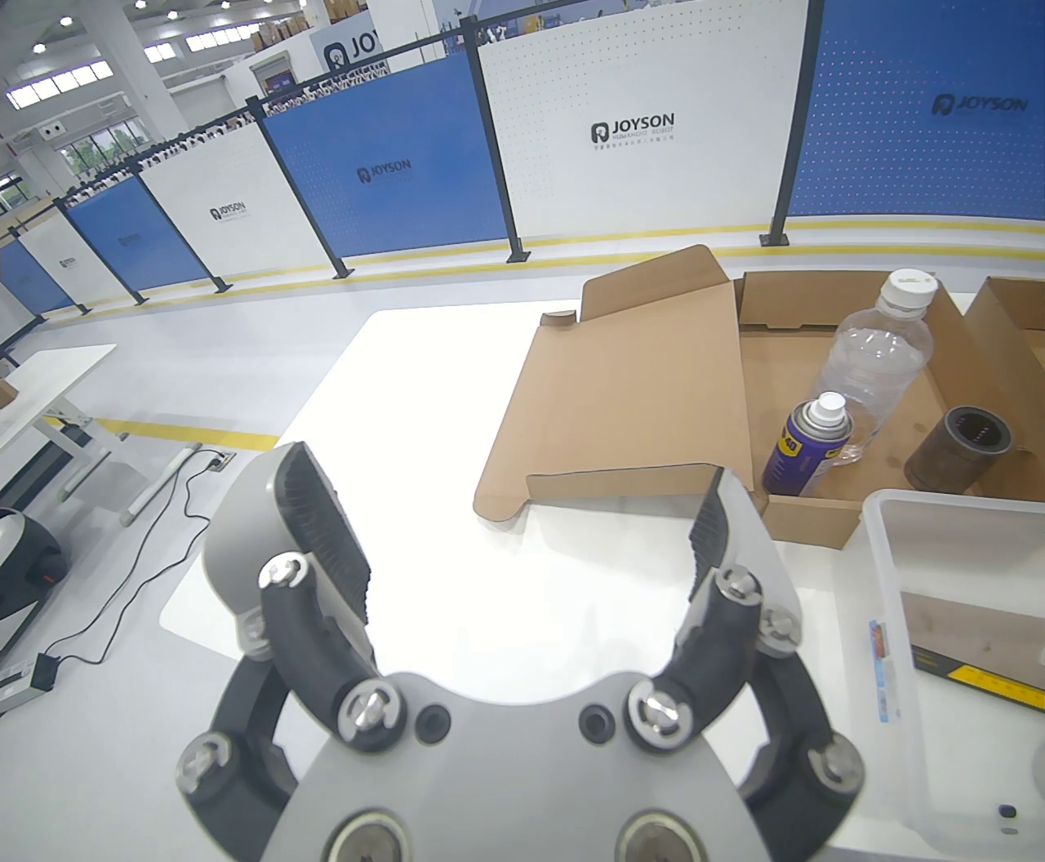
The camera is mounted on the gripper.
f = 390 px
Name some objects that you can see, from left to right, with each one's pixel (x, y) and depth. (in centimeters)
- blue partition panel: [126, 228]; 329.5 cm
- white partition panel: [228, 196]; 277.7 cm
- blue partition panel: [401, 160]; 228.5 cm
- white table: [549, 602]; 35.1 cm
- open cardboard box: [670, 368]; 42.7 cm
- white partition panel: [678, 115]; 177.7 cm
- blue spray can: [816, 431]; 28.6 cm
- clear plastic bottle: [878, 352]; 26.8 cm

